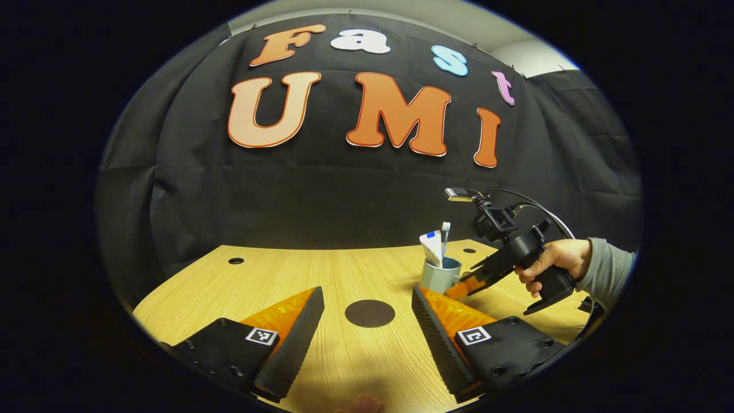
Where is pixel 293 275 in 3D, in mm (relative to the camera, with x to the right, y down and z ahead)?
(-199, 205, 436)

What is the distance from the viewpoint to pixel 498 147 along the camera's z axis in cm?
69.2

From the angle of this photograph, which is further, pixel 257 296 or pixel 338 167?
pixel 338 167

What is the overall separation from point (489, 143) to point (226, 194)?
3.698 feet

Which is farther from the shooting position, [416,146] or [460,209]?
[460,209]

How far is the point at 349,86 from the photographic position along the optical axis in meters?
0.475

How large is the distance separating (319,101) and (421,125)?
1.204ft

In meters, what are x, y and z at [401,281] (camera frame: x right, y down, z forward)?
(0.091, 0.219, 0.446)

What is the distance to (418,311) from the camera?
11.6 cm

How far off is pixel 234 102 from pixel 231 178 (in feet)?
1.036

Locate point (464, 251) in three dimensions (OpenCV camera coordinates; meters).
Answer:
(0.411, 0.203, 0.673)

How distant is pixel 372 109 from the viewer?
514 millimetres

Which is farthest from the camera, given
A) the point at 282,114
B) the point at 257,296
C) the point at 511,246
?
the point at 282,114

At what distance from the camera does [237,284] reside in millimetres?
328

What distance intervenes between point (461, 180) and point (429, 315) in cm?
73.1

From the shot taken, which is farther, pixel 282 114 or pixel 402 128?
pixel 402 128

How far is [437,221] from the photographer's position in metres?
0.728

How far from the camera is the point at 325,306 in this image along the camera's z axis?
1.040ft

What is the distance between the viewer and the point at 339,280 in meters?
0.442

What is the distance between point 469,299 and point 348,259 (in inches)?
15.79

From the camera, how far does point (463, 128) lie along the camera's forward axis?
61.7 centimetres

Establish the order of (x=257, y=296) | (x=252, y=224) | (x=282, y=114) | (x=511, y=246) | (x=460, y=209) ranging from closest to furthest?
(x=511, y=246) → (x=257, y=296) → (x=282, y=114) → (x=252, y=224) → (x=460, y=209)

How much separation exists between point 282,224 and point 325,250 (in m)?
0.193
